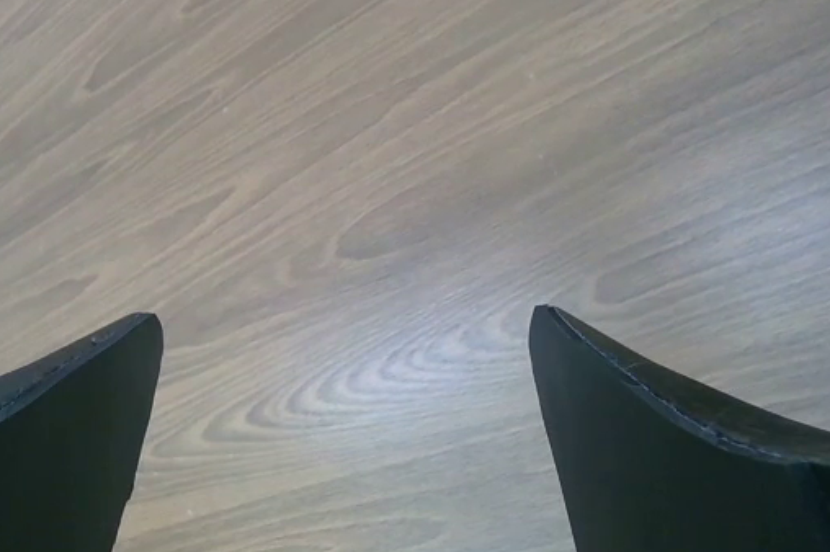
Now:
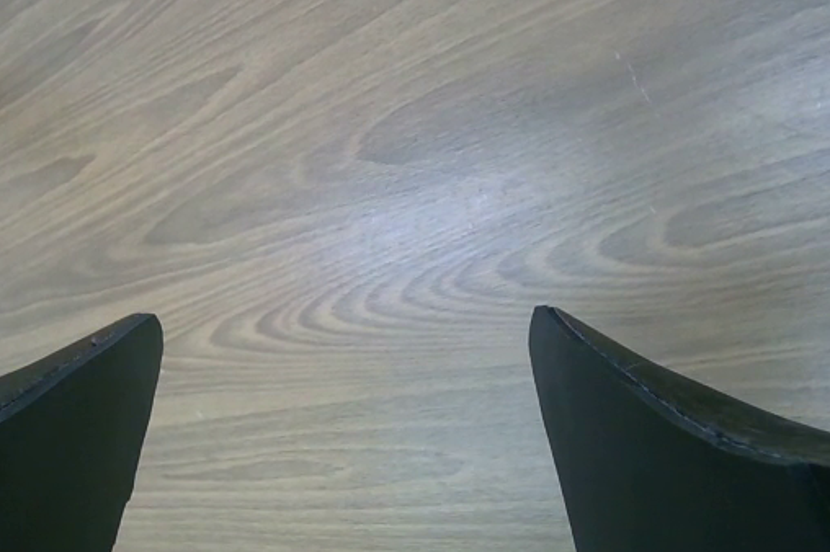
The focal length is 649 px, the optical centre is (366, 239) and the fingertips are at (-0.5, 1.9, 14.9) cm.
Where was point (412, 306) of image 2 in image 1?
[387, 381]
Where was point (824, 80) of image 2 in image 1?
[695, 164]
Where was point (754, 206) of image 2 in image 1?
[660, 264]
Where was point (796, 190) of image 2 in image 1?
[689, 248]
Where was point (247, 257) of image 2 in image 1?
[239, 353]
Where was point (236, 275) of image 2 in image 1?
[228, 371]
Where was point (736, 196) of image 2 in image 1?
[645, 258]
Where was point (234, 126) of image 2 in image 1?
[227, 238]
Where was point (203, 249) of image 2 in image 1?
[198, 350]
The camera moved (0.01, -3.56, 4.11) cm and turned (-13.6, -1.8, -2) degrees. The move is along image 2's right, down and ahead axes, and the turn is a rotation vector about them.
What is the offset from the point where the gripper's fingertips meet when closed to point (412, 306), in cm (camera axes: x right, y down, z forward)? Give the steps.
Match in image 1: (387, 381)
Lens distortion: small
Without the rotation = (387, 381) rotated by (13.6, 1.8, 2) degrees = (405, 226)
Shift in y = 226 - 306 = -80 px
Pixels from centre = 226 - 239 = -13 px
Depth = (focal length * move down - pixels from centre * move ahead) / shift = (649 * (-3.56) - (-13) * 4.11) / (-80) = (-2310.44 - (-53.43)) / (-80) = -2257.01 / (-80) = 28.2 cm
Right of the camera = (x - centre x) * depth / focal length = (412 - 366) * 28.2 / 649 = 2.0 cm
Down from the camera = (y - centre y) * depth / focal length = (306 - 239) * 28.2 / 649 = 2.9 cm
Offset = (right, down, depth) - fingertips = (2.0, 2.9, 28.2) - (-0.5, 1.9, 14.9) = (2.5, 1.0, 13.3) cm
Would closing now pinch that exact spot? no
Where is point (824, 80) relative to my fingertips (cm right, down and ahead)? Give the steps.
Match in image 1: (695, 164)
Lens distortion: small
Without the rotation = (695, 164) rotated by (13.6, 1.8, 2) degrees = (746, 11)
Shift in x = 746 - 824 = -78 px
Pixels from centre = 746 - 366 = 380 px
Depth = (focal length * move right - pixels from centre * move ahead) / shift = (649 * 0.01 - 380 * 4.11) / (-78) = (6.49 - 1561.8) / (-78) = -1555.31 / (-78) = 19.9 cm
Right of the camera: about 14.3 cm
Down from the camera: about -5.0 cm
Offset = (right, down, depth) - fingertips = (14.3, -5.0, 19.9) - (-0.5, 1.9, 14.9) = (14.8, -6.9, 5.0) cm
Would closing now pinch that exact spot? no
